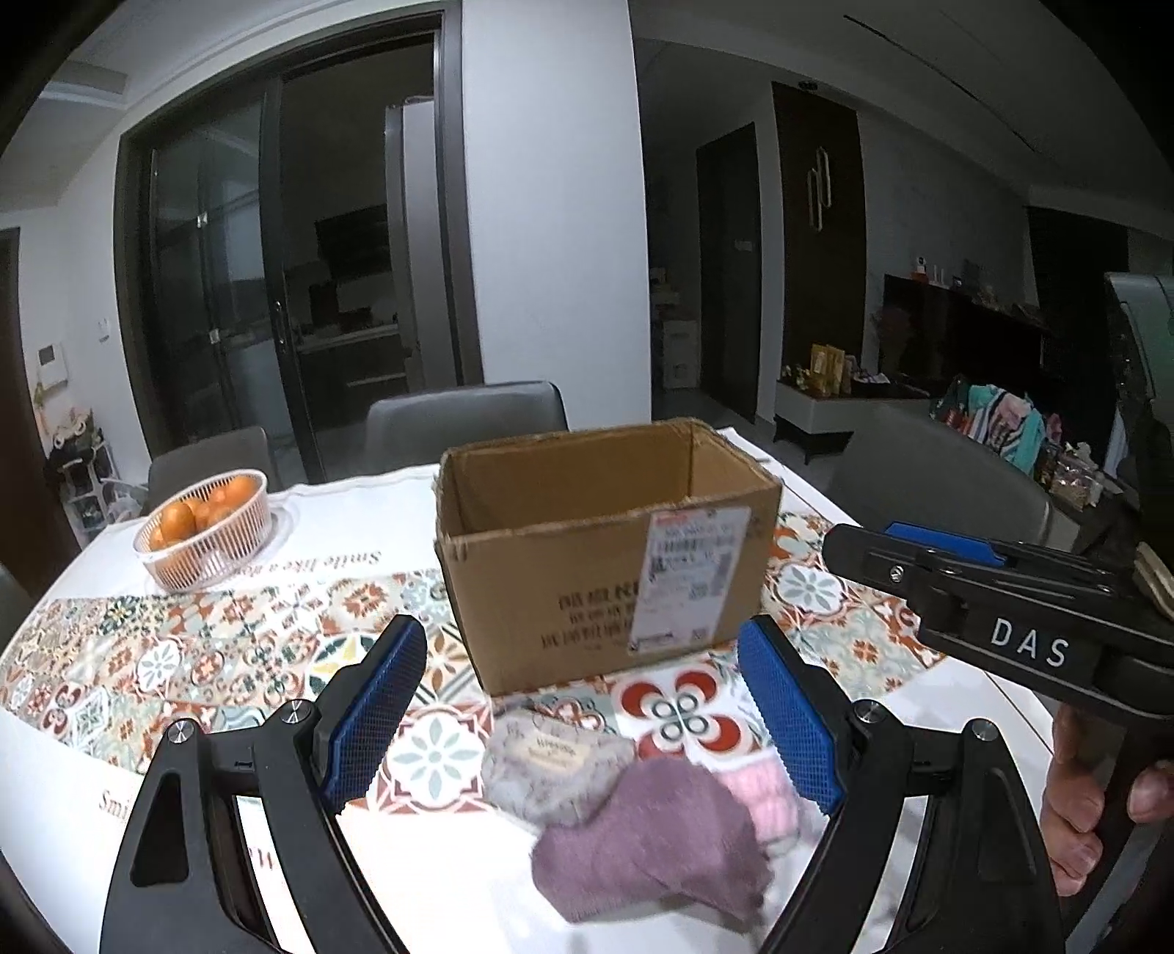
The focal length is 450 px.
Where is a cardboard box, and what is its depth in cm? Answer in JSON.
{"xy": [588, 551], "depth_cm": 27.6}
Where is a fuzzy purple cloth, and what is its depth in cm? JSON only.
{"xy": [670, 829], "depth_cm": 18.6}
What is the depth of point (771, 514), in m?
0.30
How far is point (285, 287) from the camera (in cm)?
126.1
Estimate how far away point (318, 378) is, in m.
2.94
